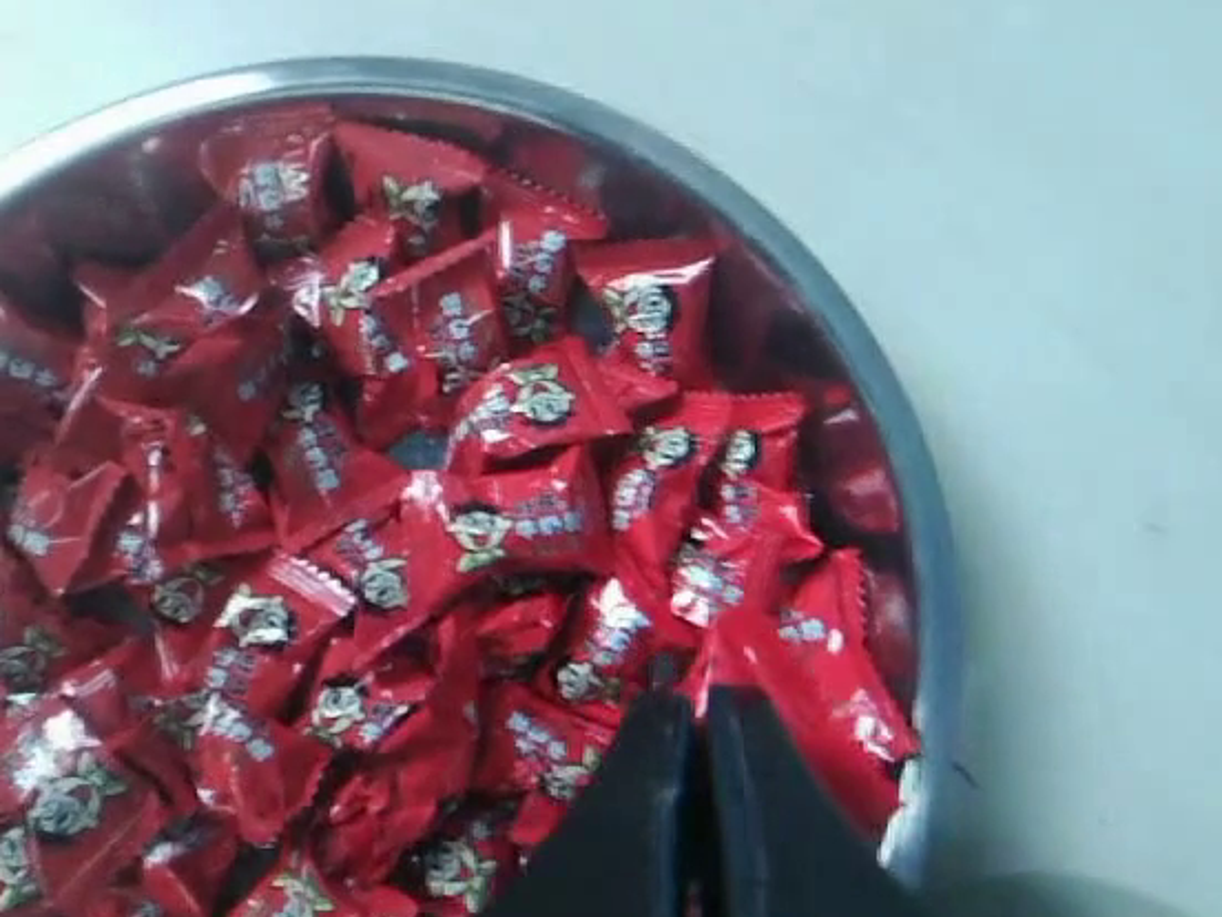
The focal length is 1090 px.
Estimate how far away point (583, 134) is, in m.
0.226
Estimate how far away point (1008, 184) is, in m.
0.273
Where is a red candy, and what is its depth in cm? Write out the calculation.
Pixel: (651, 284)
Endpoints: (645, 242), (645, 368)
Apparent span = 368 - 242 = 126 px
True span: about 2.7 cm
Distance = focal length * true span / apparent span = 1090 * 2.7 / 126 = 23.4 cm
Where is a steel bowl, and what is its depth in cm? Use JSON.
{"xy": [105, 189], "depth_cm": 22.5}
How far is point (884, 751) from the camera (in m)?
0.204
